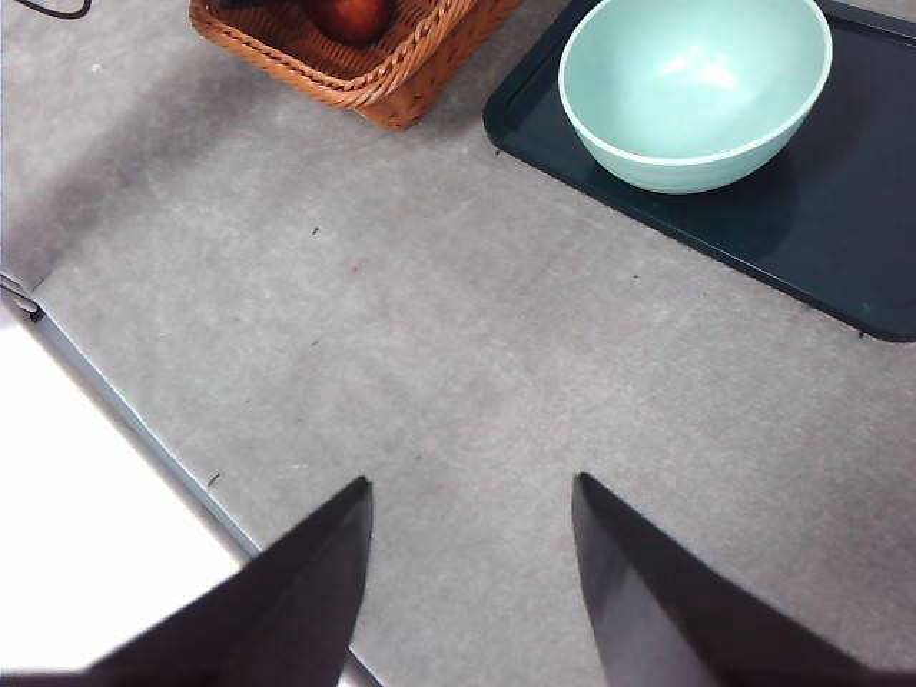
Q: How far do I need to slide sideways to line up with the teal bowl near <684, 92>?
A) left by 0.12 meters
B) right by 0.12 meters
A: B)
Q: How much left-right adjustment before the fingers are lined up with the dark tray near <819, 225>?
A) left by 0.17 meters
B) right by 0.17 meters
A: B)
Q: Which way and how far, horizontally and vertically, to line the fingers up with the basket near <390, 79>?
A) right by 0.04 meters / up by 0.08 meters
B) left by 0.04 meters / up by 0.08 meters
C) right by 0.04 meters / down by 0.08 meters
D) left by 0.04 meters / down by 0.08 meters
A: B)
Q: how far ahead along the gripper direction is the basket near <390, 79>
A) 1.12 meters
B) 0.13 meters
C) 0.27 meters
D) 0.55 meters
A: C)
Q: If we only count the gripper's forward direction, how far is the teal bowl near <684, 92> from the fingertips?
A) 0.18 meters
B) 0.28 meters
C) 0.42 meters
A: B)
Q: What's the distance to the dark tray near <819, 225> from the camera position?
A) 0.31 meters
B) 0.18 meters
C) 0.95 meters
D) 0.54 meters
A: A)
